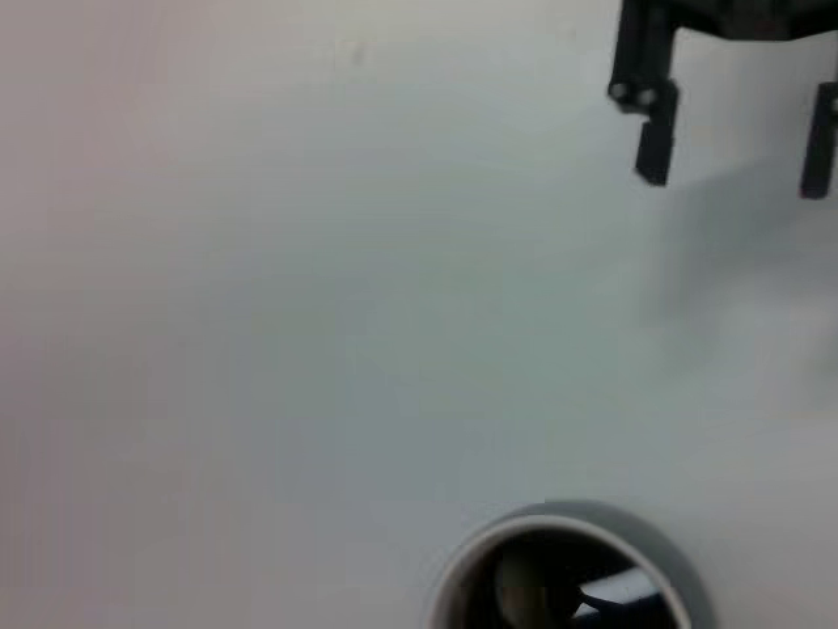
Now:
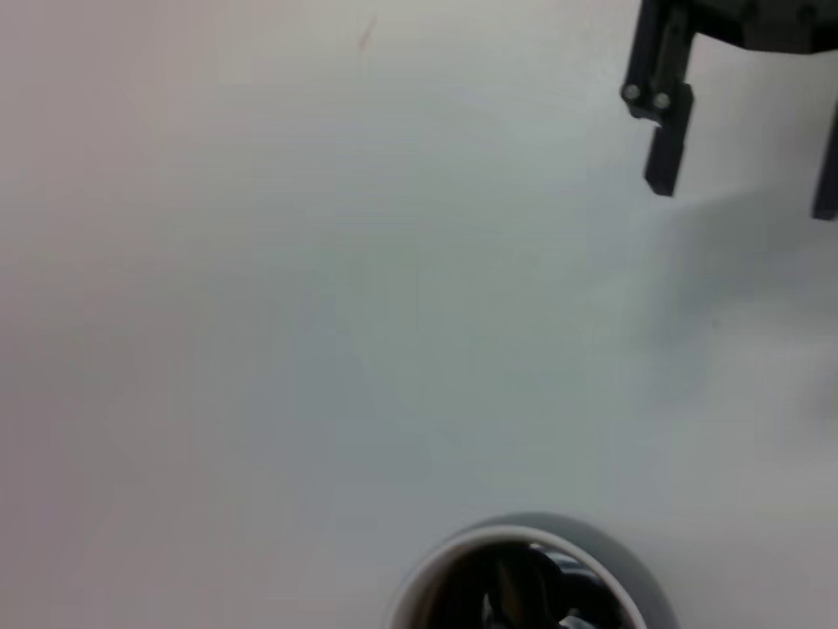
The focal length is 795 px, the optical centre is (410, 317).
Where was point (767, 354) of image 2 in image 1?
[769, 327]
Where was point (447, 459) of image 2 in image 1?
[467, 451]
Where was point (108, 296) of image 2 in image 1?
[128, 318]
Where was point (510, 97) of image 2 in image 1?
[502, 97]
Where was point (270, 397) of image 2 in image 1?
[292, 404]
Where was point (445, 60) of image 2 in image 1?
[437, 66]
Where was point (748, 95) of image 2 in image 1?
[733, 78]
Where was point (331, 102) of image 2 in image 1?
[330, 114]
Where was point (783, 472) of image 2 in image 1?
[792, 440]
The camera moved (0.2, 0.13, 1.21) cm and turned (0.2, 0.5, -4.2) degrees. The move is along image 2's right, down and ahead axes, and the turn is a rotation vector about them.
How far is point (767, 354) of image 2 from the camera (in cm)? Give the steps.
In image 1: (769, 327)
Lens distortion: small
Without the rotation = (769, 327) rotated by (-0.2, -0.5, 4.2) degrees = (759, 356)
Parallax in x = 759 - 767 = -8 px, too small to triangulate
Depth ~ 30.6 cm
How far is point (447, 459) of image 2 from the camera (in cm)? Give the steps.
In image 1: (467, 451)
Lens distortion: small
Without the rotation = (467, 451) rotated by (-0.2, -0.5, 4.2) degrees = (450, 457)
Parallax in x = 450 - 447 = 3 px, too small to triangulate
Depth ~ 33.2 cm
